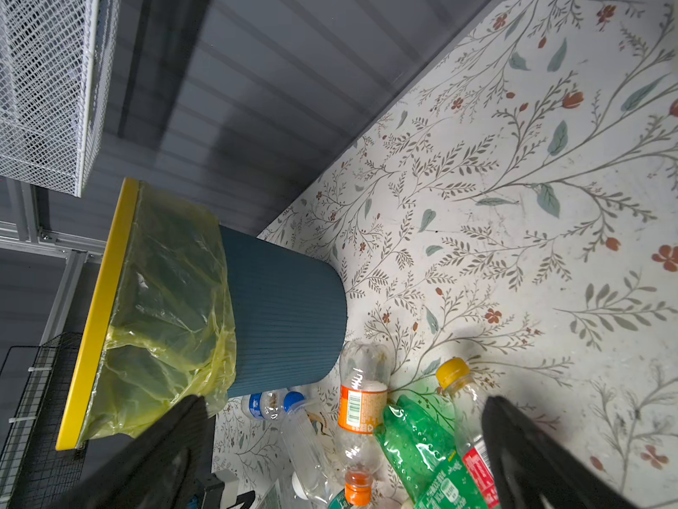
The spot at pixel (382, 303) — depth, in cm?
Looks like 39.4 cm.
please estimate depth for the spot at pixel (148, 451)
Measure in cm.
I'd estimate 7.1 cm.
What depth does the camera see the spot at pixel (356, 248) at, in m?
Roughly 0.458 m from the viewpoint.
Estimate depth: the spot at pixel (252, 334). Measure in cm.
Somewhere near 33.8 cm.
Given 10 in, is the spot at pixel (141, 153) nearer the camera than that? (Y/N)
N.
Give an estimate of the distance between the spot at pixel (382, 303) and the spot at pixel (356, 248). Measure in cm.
Approximately 10.2 cm.
